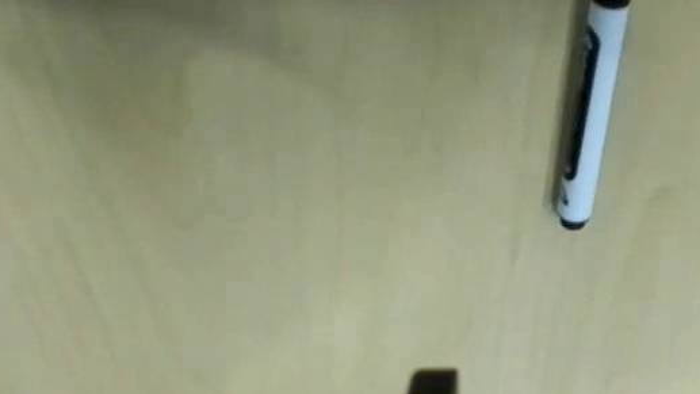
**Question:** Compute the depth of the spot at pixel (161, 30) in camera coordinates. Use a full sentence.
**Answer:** Looking through the camera, the spot at pixel (161, 30) is about 27.1 cm away.

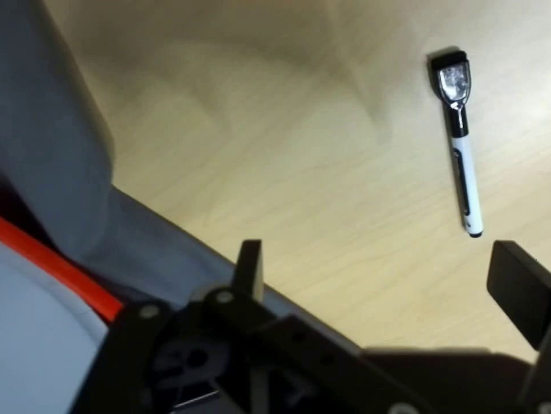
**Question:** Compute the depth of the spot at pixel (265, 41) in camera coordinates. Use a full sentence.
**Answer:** Looking through the camera, the spot at pixel (265, 41) is about 23.3 cm away.

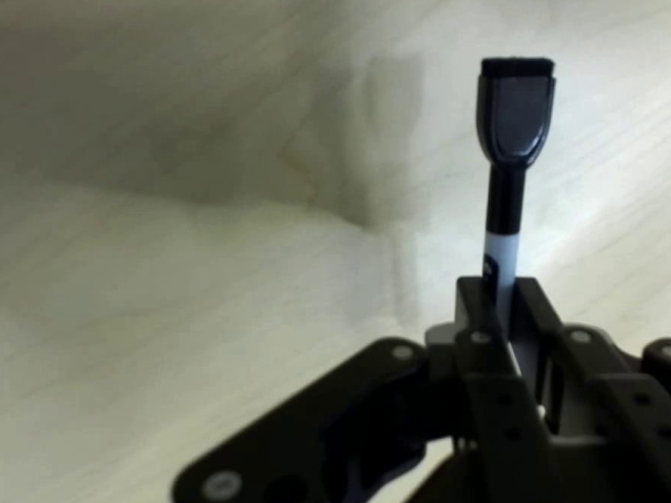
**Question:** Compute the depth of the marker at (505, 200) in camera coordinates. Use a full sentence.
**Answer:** Looking through the camera, the marker at (505, 200) is about 14.9 cm away.

